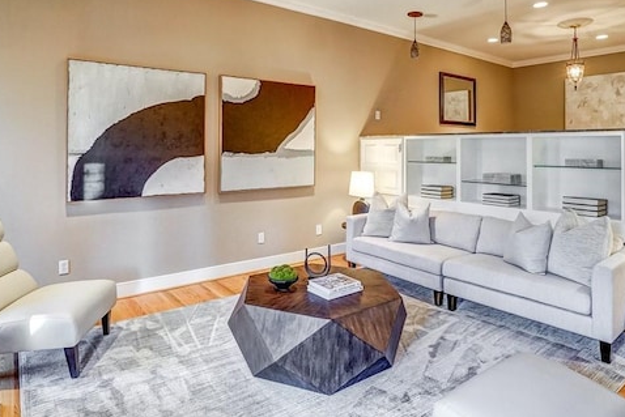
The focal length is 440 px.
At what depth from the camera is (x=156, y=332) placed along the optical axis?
10.9ft

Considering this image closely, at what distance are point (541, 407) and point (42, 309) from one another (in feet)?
8.75

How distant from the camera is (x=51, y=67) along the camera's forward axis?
3.58m

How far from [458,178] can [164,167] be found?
2879 millimetres

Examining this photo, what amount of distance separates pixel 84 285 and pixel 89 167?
1.13 m

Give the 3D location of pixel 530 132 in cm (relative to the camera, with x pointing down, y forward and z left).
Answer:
(-67, 374, -192)

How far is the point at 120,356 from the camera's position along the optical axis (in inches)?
116

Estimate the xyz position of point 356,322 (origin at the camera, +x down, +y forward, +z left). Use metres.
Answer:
(0.64, 2.46, -0.25)

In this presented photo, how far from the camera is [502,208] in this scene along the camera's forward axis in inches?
157

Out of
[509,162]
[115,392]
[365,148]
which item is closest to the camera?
[115,392]

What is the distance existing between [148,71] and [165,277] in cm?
191

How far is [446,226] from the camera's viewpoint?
4.16 meters

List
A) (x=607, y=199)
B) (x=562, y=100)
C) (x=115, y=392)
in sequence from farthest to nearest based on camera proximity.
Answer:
(x=562, y=100) → (x=607, y=199) → (x=115, y=392)

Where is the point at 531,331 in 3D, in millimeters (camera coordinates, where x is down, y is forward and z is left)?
(917, 3210, -1640)

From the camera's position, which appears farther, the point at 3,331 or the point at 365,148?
the point at 365,148

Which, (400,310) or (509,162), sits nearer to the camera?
(400,310)

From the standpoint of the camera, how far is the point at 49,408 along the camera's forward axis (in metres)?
2.37

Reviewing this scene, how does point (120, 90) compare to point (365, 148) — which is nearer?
point (120, 90)

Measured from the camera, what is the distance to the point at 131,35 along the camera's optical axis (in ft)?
12.8

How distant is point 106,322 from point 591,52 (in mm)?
7582

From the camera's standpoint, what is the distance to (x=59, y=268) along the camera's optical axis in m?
3.77

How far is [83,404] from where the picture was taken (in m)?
2.40

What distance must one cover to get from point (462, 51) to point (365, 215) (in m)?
3.69
